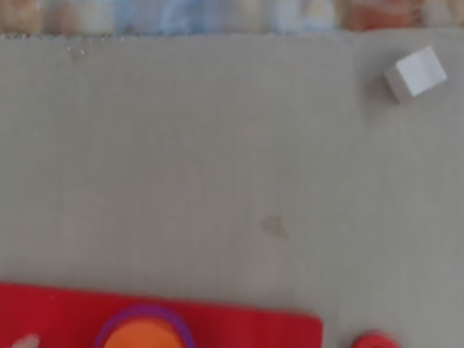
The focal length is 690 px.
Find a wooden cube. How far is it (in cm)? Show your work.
Position in the image: (415, 75)
Endpoints: (406, 57), (423, 91)
Apparent size = √((423 − 406)² + (91 − 57)²) = 38 px
True size ≈ 1.9 cm
Depth = focal length × true size ÷ apparent size = 690 × 1.9 ÷ 38 = 34.5 cm
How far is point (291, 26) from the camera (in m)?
0.374
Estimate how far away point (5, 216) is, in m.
0.369
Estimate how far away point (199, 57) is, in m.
0.370
